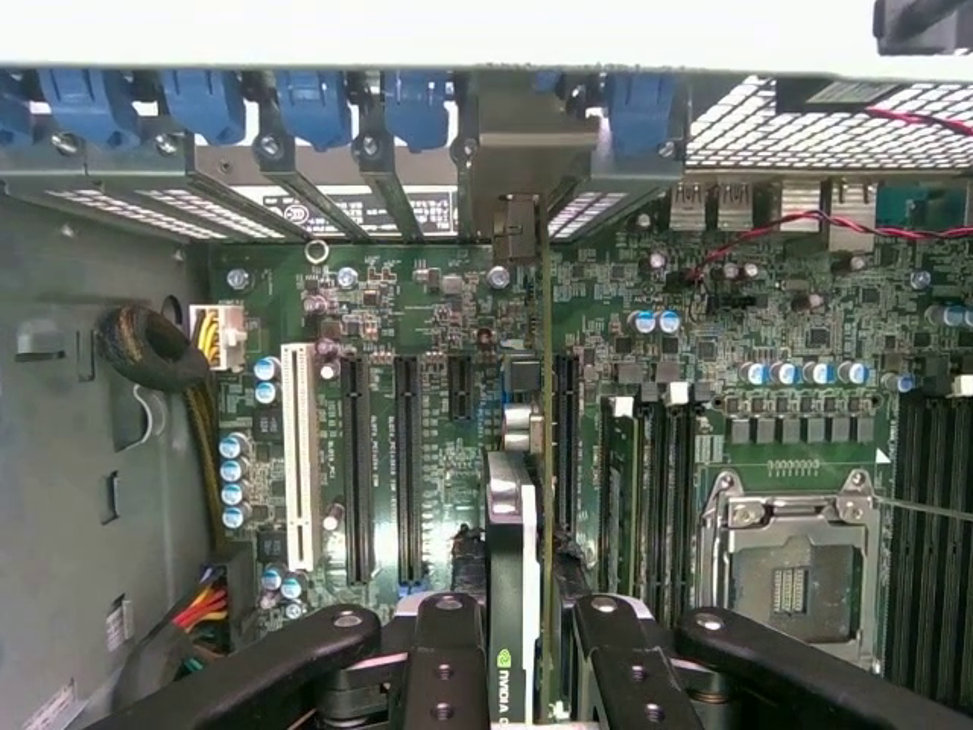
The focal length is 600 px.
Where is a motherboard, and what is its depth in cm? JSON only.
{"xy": [727, 391], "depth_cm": 24.1}
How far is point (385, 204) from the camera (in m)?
0.16
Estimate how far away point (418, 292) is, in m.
0.23
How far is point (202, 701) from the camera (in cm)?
7.6
